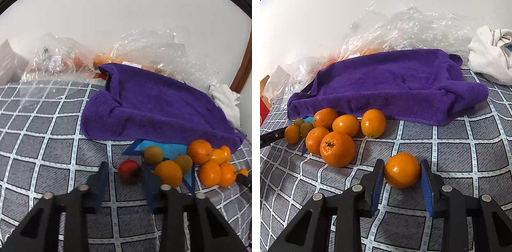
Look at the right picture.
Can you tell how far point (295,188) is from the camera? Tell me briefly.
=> The camera is separated from point (295,188) by 135 mm.
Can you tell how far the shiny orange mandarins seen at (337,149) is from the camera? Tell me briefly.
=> The camera is separated from the shiny orange mandarins seen at (337,149) by 130 mm.
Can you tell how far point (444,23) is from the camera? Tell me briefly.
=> The camera is separated from point (444,23) by 282 mm.
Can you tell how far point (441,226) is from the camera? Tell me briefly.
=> The camera is separated from point (441,226) by 78 mm.
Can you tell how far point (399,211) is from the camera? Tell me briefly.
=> The camera is separated from point (399,211) by 99 mm.
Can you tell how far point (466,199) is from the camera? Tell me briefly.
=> The camera is separated from point (466,199) by 61 mm.
